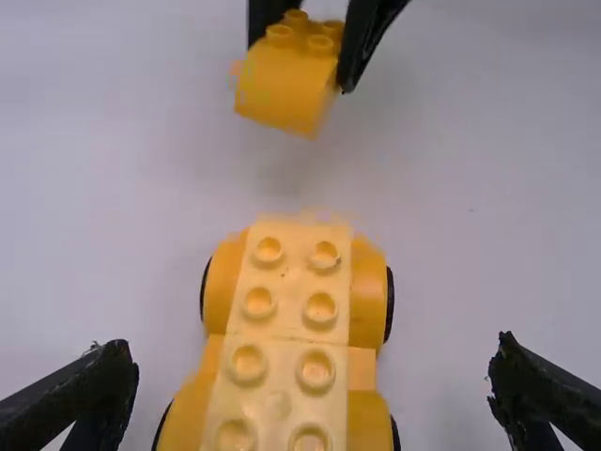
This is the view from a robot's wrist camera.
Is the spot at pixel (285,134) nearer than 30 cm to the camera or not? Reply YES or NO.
YES

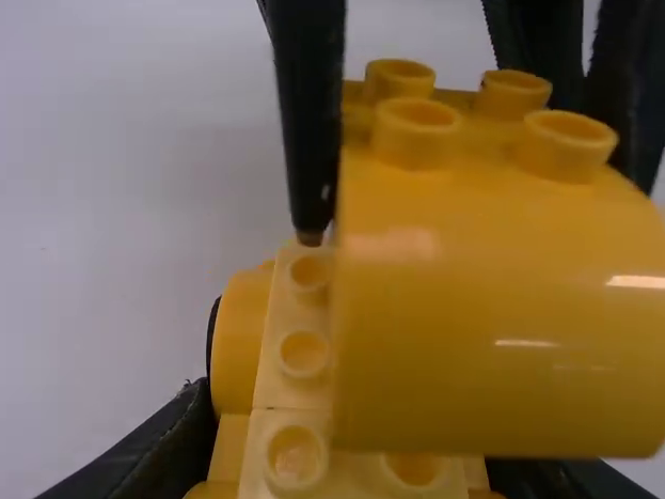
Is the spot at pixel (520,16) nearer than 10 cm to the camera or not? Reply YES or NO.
YES

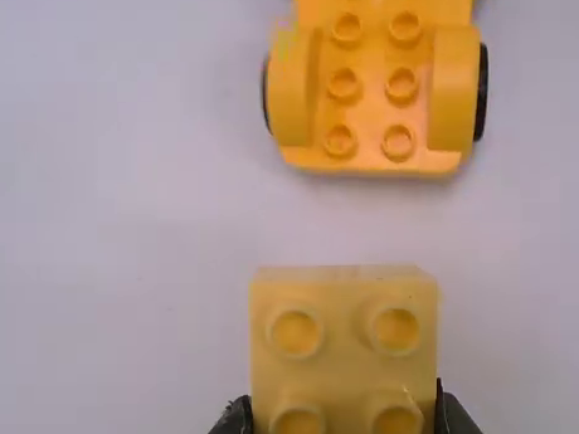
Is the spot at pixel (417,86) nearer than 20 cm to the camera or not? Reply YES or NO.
YES

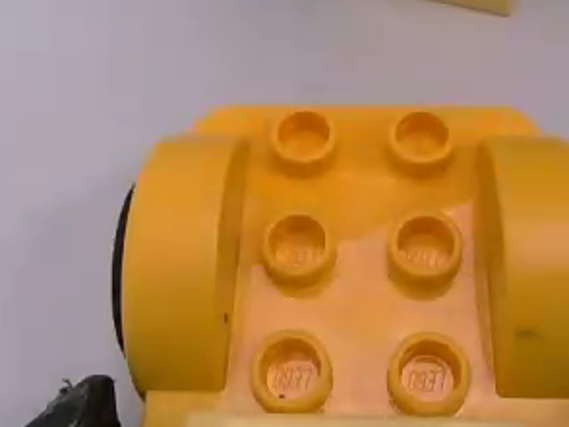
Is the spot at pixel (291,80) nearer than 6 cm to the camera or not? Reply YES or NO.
NO

